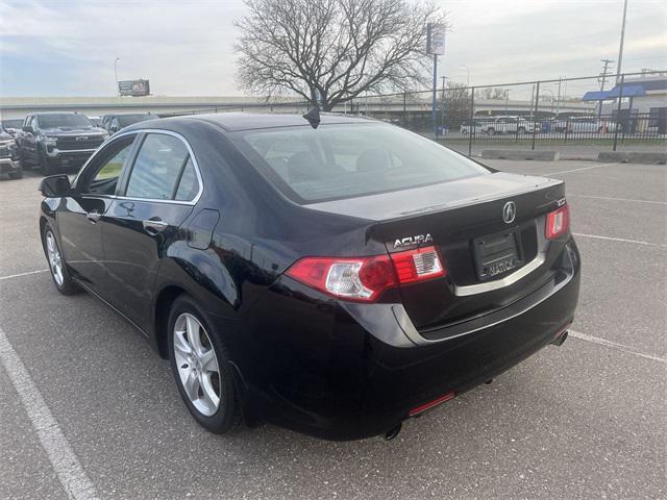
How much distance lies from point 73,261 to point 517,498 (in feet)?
12.5

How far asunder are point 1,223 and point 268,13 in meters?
31.0

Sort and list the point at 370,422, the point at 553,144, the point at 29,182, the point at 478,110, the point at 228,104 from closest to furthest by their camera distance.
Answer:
the point at 370,422 < the point at 29,182 < the point at 553,144 < the point at 478,110 < the point at 228,104

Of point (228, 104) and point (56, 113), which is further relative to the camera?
point (228, 104)

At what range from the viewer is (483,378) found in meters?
2.38

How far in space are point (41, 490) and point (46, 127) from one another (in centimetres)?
1630

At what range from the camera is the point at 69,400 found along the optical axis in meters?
3.15

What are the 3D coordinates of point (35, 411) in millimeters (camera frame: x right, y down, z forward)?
(-1735, 945, 3043)

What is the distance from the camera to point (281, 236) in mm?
2213

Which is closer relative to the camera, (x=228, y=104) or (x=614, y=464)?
(x=614, y=464)

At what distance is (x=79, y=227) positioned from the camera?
4102 millimetres

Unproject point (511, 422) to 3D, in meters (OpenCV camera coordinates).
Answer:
(0.94, 0.91, 2.76)

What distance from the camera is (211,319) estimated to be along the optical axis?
98.0 inches

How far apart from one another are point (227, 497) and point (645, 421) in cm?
216

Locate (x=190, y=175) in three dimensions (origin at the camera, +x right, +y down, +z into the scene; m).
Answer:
(-0.79, -0.41, 2.86)

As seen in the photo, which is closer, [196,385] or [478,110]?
[196,385]

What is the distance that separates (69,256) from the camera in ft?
14.7

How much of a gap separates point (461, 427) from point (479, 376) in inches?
20.8

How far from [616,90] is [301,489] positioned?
73.2 feet

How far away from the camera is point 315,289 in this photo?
206 centimetres

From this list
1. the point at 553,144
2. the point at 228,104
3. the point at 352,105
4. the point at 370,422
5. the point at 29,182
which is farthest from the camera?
the point at 228,104

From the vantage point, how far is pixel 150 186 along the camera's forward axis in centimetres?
322

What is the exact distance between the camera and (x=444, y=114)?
75.6 ft
